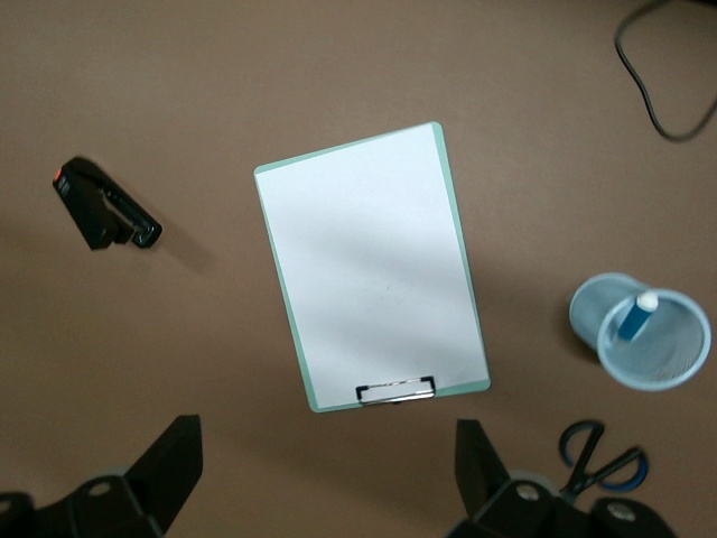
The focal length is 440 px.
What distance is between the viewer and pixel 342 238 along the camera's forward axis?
1.660 feet

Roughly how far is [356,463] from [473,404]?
16.7cm

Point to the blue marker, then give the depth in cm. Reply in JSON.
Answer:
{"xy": [634, 319], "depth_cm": 38.2}

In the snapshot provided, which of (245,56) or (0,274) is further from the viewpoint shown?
(0,274)

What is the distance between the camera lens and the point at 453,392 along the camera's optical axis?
20.05 inches

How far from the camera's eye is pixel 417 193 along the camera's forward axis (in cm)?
48.4

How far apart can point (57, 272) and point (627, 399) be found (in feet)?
2.395

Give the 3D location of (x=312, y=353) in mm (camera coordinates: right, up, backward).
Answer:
(-60, -101, -534)

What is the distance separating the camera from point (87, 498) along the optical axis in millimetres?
101

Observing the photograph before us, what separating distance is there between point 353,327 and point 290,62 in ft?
1.029

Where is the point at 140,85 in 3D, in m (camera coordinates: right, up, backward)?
(-0.268, 0.226, -0.523)

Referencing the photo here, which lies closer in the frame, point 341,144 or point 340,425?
point 341,144

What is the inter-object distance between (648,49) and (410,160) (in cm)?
25.6

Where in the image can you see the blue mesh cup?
(672, 364)

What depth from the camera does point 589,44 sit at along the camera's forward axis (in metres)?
0.435

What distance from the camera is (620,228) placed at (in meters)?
0.454

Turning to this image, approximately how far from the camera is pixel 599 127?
0.444m

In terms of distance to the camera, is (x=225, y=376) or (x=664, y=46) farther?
(x=225, y=376)

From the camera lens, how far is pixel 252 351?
1.802 feet
